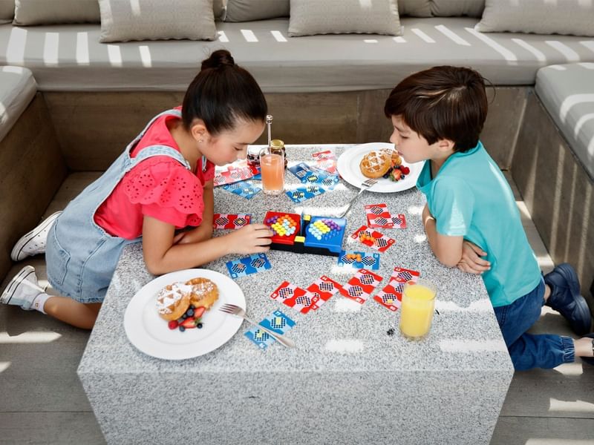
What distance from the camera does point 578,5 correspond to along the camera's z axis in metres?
2.51

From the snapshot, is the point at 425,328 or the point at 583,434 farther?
the point at 583,434

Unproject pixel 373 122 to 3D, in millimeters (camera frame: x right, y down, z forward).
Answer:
(371, -491, 2557)

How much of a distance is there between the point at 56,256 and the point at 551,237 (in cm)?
184

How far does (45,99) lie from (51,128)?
15 cm

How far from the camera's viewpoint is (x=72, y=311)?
177cm

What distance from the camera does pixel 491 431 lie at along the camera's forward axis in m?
1.20

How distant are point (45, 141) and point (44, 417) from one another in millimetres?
1382

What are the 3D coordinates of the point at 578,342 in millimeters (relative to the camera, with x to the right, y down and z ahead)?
(873, 372, 1628)

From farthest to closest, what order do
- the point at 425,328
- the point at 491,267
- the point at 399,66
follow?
1. the point at 399,66
2. the point at 491,267
3. the point at 425,328

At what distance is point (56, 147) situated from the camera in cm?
258

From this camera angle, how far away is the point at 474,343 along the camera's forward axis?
3.67 ft

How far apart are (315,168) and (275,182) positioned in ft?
0.62

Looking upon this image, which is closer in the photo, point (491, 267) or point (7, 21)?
point (491, 267)

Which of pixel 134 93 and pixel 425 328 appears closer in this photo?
pixel 425 328

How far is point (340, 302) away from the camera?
3.98ft

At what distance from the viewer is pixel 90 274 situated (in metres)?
1.51

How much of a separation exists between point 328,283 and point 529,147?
1.61 m

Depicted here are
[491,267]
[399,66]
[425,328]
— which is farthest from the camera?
[399,66]

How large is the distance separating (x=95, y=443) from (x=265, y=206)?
0.84 m

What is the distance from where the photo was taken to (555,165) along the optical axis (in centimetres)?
214

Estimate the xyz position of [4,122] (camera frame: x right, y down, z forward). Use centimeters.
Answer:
(-116, -40, 208)

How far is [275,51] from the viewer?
2449 mm
